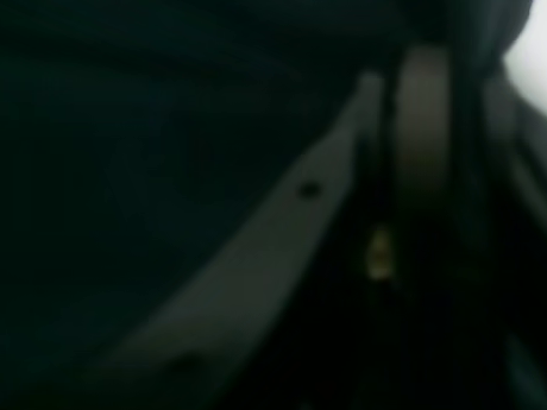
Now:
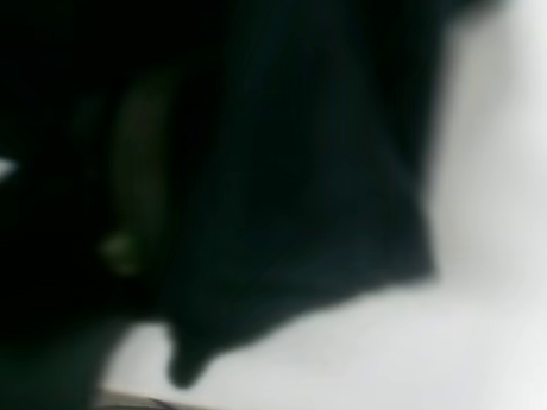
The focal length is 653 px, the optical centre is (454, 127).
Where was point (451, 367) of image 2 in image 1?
out of view
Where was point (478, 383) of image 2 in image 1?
out of view
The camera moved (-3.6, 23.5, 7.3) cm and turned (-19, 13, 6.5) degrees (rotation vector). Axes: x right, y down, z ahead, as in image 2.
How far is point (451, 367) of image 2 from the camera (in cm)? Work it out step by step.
Same point in image 1: out of view, so can't triangulate
Estimated depth: about 19.4 cm
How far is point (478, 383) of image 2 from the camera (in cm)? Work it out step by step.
Same point in image 1: out of view, so can't triangulate
Estimated depth: about 19.6 cm
